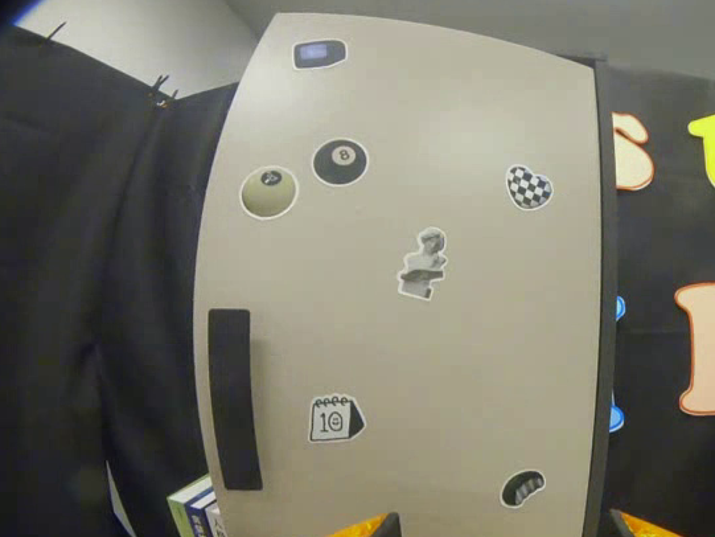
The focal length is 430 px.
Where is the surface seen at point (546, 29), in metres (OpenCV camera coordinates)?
(0.404, -0.764, 0.924)

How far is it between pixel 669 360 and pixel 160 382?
1.006m

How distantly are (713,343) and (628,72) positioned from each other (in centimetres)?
72.2

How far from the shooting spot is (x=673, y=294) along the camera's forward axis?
2.067ft

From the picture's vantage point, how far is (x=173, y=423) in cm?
80.6

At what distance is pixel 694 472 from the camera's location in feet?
1.739

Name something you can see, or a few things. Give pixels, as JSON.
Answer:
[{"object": "shoe cabinet", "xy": [411, 347]}]

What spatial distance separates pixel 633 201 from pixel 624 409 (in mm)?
457

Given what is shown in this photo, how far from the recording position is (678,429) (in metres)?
0.566

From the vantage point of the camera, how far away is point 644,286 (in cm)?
65.3

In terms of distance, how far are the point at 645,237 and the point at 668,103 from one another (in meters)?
0.391

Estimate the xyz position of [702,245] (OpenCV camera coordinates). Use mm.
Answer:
(629, -83, 629)

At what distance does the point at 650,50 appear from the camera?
80.4 centimetres

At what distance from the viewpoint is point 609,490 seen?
587mm

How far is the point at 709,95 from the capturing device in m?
0.688
